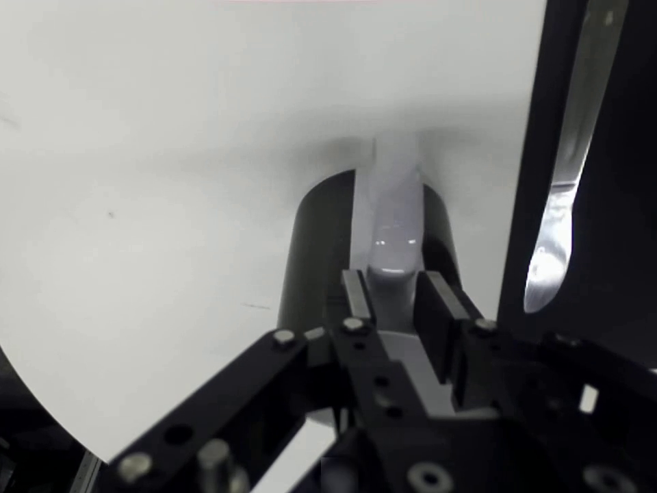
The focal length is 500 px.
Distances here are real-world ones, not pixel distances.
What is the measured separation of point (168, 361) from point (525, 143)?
1.027 ft

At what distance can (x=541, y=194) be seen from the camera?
260mm

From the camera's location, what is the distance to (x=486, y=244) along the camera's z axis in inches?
11.33

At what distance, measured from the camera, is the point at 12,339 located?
0.40 m

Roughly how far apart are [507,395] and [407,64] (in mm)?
159

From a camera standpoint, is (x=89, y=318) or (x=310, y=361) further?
(x=89, y=318)

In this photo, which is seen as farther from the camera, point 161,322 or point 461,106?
point 161,322

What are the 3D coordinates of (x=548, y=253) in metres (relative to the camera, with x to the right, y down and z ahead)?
(0.124, 0.004, 0.287)

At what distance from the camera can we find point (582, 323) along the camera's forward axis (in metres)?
0.33

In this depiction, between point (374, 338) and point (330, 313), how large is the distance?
25mm

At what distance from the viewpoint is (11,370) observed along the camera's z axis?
1.90 meters

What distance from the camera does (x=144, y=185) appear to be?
0.900 feet

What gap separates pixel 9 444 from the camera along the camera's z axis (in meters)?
2.32

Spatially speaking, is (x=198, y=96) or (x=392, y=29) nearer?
(x=392, y=29)

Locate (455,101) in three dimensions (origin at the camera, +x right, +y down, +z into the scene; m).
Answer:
(0.057, -0.065, 0.228)

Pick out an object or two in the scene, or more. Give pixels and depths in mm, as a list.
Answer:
- knife (552,240): 280 mm

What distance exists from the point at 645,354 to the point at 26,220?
41.4 cm

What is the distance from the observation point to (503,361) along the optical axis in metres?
0.11
